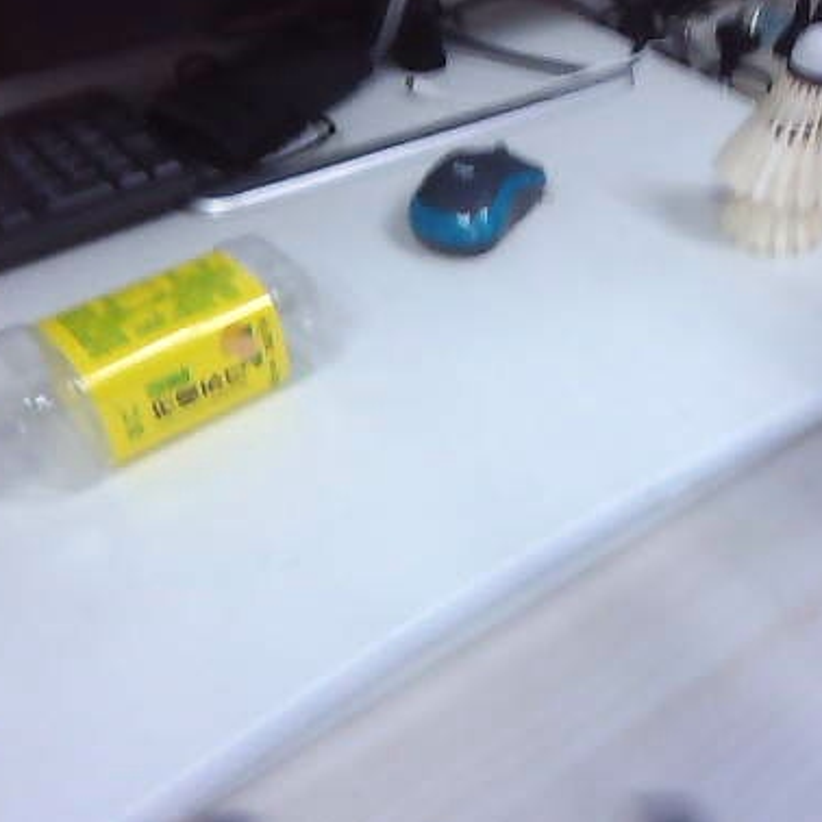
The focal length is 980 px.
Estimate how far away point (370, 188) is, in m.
0.590
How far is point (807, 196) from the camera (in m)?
0.527
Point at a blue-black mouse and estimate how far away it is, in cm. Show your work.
Position in the image: (475, 194)
Edge pixels: (439, 163), (505, 229)
Span in the image = √((505 − 439)² + (229 − 163)²) = 93 px
Physical span ≈ 5.2 cm
Distance = focal length × physical span / span in the image = 980 × 5.2 / 93 = 54.8 cm
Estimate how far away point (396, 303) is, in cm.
51.1
